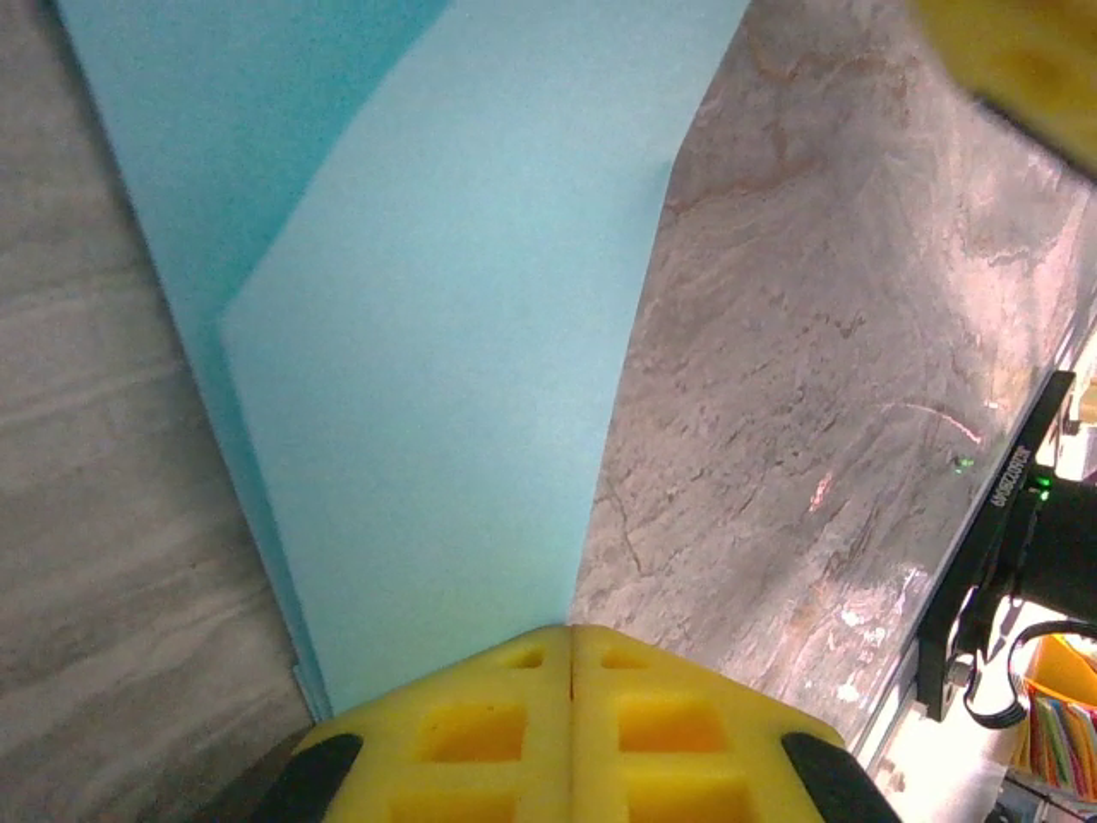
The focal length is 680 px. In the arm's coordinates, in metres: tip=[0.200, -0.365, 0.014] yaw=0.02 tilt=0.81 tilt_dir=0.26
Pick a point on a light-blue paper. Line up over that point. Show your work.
Light-blue paper: at (463, 158)
Where the gripper would land: (555, 658)
Error right in the image: about -0.015 m
Error up in the image: about 0.065 m
Image right, in the arm's axes = (cos(yaw), sin(yaw)) = (cos(0.02), sin(0.02)) = (1.000, 0.020)
Image up, in the arm's axes = (-sin(yaw), cos(yaw)) = (-0.020, 1.000)
Move = error right * image right + error up * image up = -0.015 * (1.000, 0.020) + 0.065 * (-0.020, 1.000) = (-0.016, 0.065) m
New position = tip + move = (0.200, -0.365) + (-0.016, 0.065) = (0.184, -0.300) m
Distance to move = sqrt((-0.016)^2 + 0.065^2) = 0.067 m
Lined up before moving (within 0.02 m)? 0.067 >= 0.02, so no
